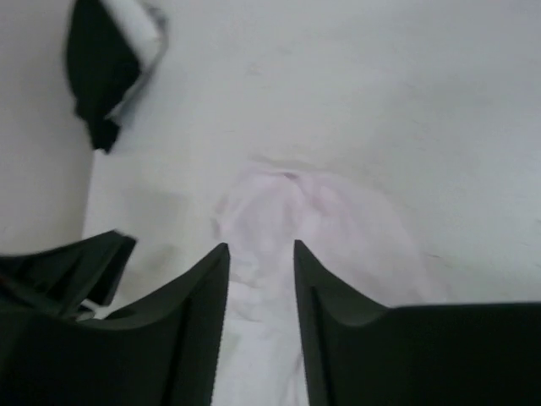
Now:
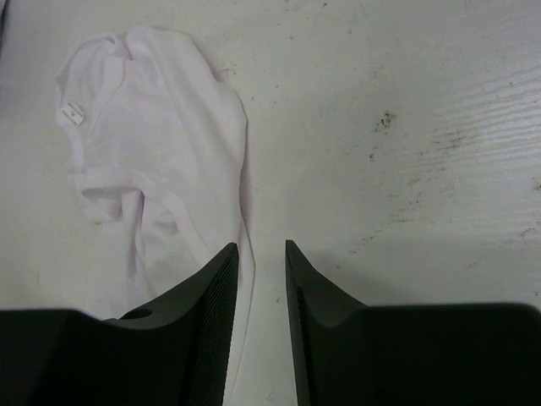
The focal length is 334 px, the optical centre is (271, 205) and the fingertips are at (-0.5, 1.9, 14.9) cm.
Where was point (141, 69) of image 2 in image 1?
[335, 222]
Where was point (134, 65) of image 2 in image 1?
[329, 221]
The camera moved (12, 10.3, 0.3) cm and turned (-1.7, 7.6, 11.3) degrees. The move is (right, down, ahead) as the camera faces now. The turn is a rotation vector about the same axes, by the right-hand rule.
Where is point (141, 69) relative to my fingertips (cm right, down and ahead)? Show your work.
In image 1: (335, 222)
Lens distortion: small
With the camera's turn undone = (335, 222) rotated by (1.7, -7.6, -11.3) degrees = (291, 204)
Disparity in x = 291 - 141 = 150 px
Pixels from centre = 291 - 271 = 20 px
Depth = (focal length * move right - pixels from centre * move ahead) / disparity = (334 * 12 - 20 * 0.3) / 150 = (4008 - 6) / 150 = 4002 / 150 = 26.7 cm
Right of the camera ≈ -10.5 cm
Down from the camera ≈ -11.0 cm
Offset = (right, down, depth) - fingertips = (-10.5, -11.0, 26.7) - (-0.5, 1.9, 14.9) = (-10.0, -12.9, 11.8) cm
Is that point where the fingertips would close? no
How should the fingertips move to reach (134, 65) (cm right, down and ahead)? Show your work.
In image 1: (329, 221)
Lens distortion: small
With the camera's turn undone = (329, 221) rotated by (1.7, -7.6, -11.3) degrees = (285, 204)
Disparity in x = 285 - 134 = 151 px
Pixels from centre = 285 - 271 = 14 px
Depth = (focal length * move right - pixels from centre * move ahead) / disparity = (334 * 12 - 14 * 0.3) / 151 = (4008 - 4.2) / 151 = 4003.8 / 151 = 26.5 cm
Right of the camera ≈ -11.1 cm
Down from the camera ≈ -11.3 cm
Offset = (right, down, depth) - fingertips = (-11.1, -11.3, 26.5) - (-0.5, 1.9, 14.9) = (-10.6, -13.2, 11.6) cm
Is that point where the fingertips would close? no
